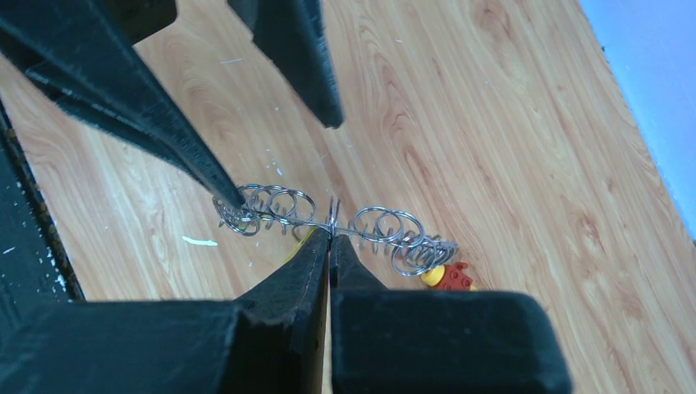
Let me know the depth of the point at 538,287.
[A] 0.430 m
[B] 0.255 m
[A]
Estimate depth: the point at 560,158.
[A] 0.254 m
[B] 0.844 m
[C] 0.463 m
[D] 1.538 m
[C]
Roughly how far is the point at 39,229 from the point at 560,158 in the actual scene?
[A] 0.591 m
[B] 1.192 m
[A]
Out of the point at 303,277 and the point at 592,105, which one is the farther away?
[A] the point at 303,277
[B] the point at 592,105
[B]
Depth estimate for the point at 39,229, please.
[A] 0.599 m
[B] 0.322 m
[B]
The point at 281,290 or the point at 29,155, which one's closer?
[A] the point at 281,290
[B] the point at 29,155
[A]
